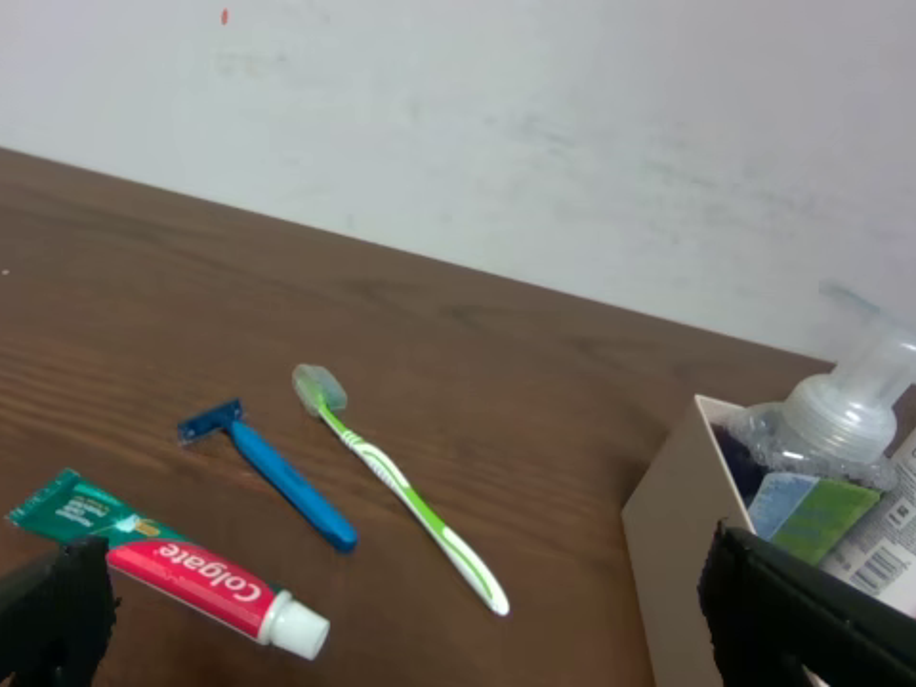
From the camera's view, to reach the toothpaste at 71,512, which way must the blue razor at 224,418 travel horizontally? left
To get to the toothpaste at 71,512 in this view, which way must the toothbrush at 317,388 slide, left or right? left
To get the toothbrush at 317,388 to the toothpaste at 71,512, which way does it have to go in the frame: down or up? down
